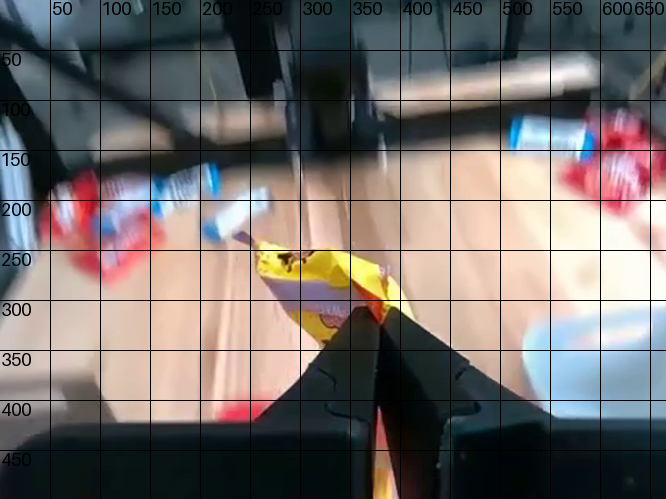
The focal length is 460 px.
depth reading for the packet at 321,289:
12.2 cm.
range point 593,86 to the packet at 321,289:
65.3 cm.
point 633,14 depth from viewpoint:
296.8 cm.
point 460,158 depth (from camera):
56.0 cm.
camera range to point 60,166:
56.5 cm.
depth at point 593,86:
61.6 cm.
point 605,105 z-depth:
58.4 cm.
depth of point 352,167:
57.1 cm.
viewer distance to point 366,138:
57.2 cm.
